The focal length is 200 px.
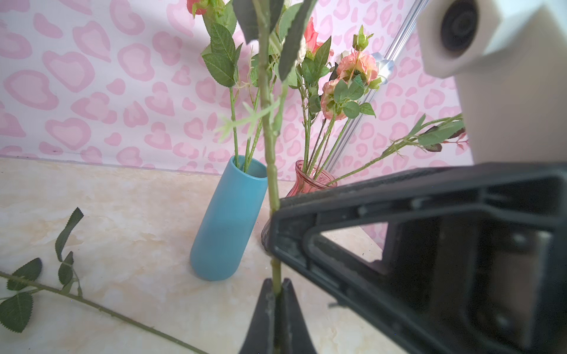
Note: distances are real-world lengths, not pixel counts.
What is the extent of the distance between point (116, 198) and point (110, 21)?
1.109 ft

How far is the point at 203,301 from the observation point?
0.338 m

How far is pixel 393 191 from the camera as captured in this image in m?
0.062

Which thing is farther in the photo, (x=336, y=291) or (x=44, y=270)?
(x=44, y=270)

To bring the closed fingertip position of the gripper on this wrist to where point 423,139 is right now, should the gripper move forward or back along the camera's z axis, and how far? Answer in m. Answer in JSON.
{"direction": "forward", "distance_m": 0.168}

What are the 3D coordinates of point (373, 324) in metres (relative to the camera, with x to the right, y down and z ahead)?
(0.032, 0.046, 0.066)

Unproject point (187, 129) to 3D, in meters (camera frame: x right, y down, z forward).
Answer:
(-0.259, -0.128, 0.581)

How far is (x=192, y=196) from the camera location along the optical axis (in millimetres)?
537

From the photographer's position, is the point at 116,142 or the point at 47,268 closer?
the point at 47,268

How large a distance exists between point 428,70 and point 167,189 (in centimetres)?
55.7

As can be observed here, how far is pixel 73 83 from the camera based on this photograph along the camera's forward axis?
0.417 m

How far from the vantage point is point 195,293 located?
1.125ft

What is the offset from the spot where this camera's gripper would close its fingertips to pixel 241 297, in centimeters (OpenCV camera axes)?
(-6.4, 16.0, 27.7)

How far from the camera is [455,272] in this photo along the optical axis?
6.3cm

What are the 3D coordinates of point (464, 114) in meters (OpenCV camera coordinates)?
(0.084, -0.026, 0.088)

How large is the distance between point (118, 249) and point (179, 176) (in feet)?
0.852

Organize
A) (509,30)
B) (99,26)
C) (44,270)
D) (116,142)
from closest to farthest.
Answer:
(509,30) → (44,270) → (99,26) → (116,142)

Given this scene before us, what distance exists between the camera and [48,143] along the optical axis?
1.462 feet

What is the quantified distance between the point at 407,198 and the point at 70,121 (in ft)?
2.113

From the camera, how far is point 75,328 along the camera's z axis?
0.821ft

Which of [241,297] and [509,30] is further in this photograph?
[241,297]

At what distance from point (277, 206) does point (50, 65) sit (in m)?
0.579

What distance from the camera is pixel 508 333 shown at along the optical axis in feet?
0.177

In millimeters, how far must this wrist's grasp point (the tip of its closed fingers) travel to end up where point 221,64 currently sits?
287

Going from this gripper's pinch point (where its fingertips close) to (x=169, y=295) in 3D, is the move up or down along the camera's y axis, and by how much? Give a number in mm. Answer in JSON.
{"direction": "down", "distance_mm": 131}

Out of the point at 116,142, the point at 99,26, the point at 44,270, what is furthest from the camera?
the point at 116,142

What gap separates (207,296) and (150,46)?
508mm
